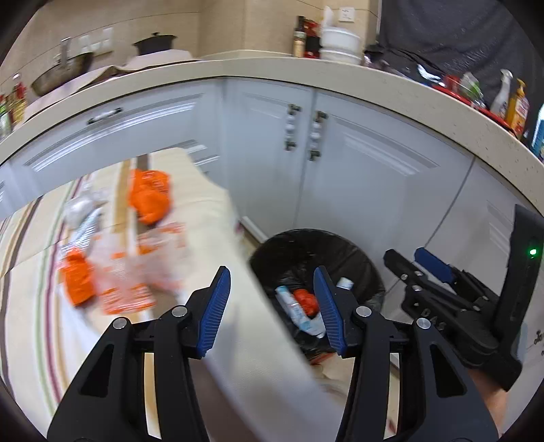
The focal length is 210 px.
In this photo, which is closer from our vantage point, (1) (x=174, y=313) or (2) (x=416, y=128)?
(1) (x=174, y=313)

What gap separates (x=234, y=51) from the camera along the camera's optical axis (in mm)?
642

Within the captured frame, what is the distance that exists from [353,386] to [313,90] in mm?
481

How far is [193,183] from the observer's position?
27.9 cm

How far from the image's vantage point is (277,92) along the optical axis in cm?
46.7

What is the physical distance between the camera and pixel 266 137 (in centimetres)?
58.1

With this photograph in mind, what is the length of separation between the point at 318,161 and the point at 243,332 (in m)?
0.423

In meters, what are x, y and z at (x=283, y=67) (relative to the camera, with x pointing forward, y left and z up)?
(0.387, -0.023, 0.349)

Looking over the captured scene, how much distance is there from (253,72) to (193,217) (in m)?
0.469

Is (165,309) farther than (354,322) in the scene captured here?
Yes

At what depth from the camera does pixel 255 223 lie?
877 millimetres

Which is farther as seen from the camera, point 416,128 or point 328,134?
point 328,134

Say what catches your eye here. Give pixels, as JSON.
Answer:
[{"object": "striped table", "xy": [34, 323]}, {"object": "clear printed bag", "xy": [136, 269]}]

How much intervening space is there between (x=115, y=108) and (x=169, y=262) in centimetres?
59.4

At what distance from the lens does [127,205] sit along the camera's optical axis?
0.232 m

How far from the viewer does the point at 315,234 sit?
0.475 m

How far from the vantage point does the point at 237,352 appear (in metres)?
0.124

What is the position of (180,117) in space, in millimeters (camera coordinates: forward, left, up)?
(595, 313, 342)
